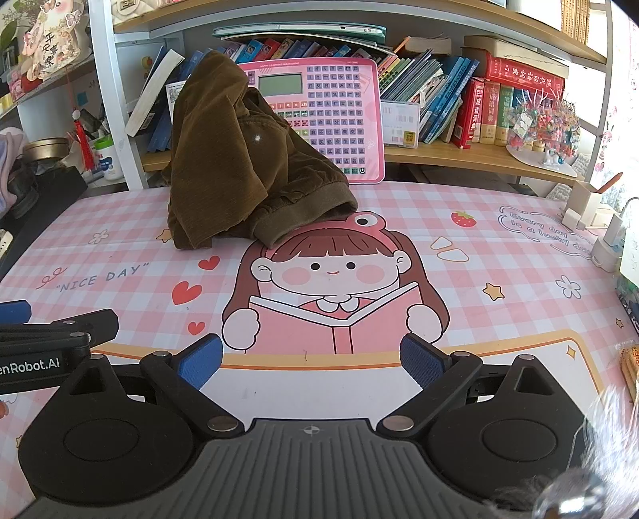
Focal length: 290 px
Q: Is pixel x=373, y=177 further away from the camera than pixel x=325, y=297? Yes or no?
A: Yes
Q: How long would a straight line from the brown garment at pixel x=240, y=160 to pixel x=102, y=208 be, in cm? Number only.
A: 36.4
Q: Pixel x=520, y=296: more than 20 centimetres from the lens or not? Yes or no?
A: Yes
